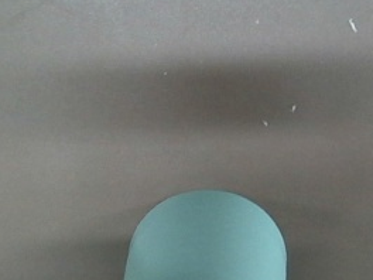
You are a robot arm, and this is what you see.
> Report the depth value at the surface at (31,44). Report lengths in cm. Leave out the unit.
24.1
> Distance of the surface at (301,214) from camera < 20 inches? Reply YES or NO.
YES
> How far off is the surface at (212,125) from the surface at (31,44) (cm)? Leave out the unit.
8.5
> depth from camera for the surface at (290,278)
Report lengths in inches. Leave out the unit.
10.2
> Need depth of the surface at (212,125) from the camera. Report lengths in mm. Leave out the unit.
244
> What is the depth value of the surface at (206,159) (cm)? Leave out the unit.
24.8
